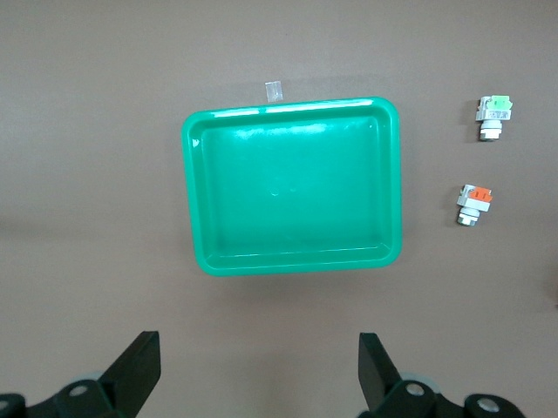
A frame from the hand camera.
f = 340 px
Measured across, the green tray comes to 33.5cm.
